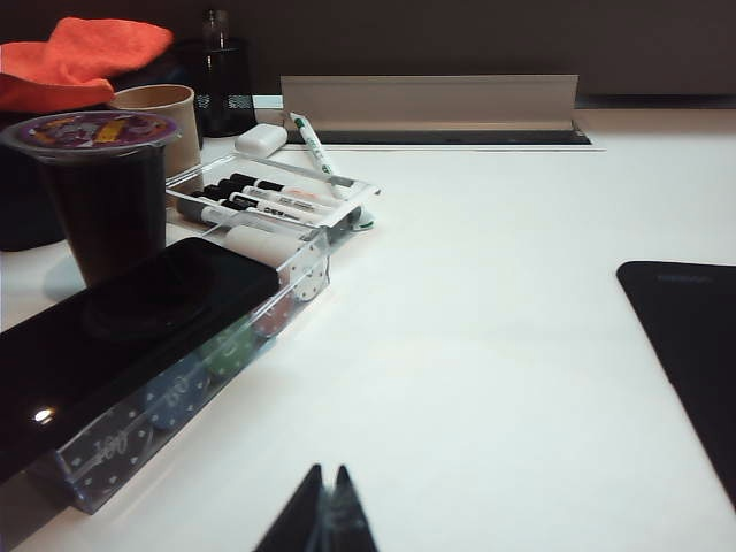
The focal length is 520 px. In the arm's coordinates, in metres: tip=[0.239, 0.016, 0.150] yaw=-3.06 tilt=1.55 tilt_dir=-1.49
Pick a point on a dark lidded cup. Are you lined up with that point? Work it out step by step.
Dark lidded cup: at (105, 196)
Spot straight below the gripper: below the picture
Gap right in the picture ≈ -0.146 m
Gap up in the picture ≈ 0.213 m
Picture right, in the arm's axes = (cos(yaw), sin(yaw)) = (cos(-3.06), sin(-3.06)) = (-0.997, -0.082)
Picture up, in the arm's axes = (-sin(yaw), cos(yaw)) = (0.082, -0.997)
Move = gap right × picture right + gap up × picture up = -0.146 × (-0.997, -0.082) + 0.213 × (0.082, -0.997) = (0.163, -0.200) m
Target = tip + move = (0.239, 0.016) + (0.163, -0.200) = (0.402, -0.184) m
Distance to move = √(0.163² + (-0.200)²) = 0.258 m
Lined up (within 0.02 m)? 0.258 ≥ 0.02, so no
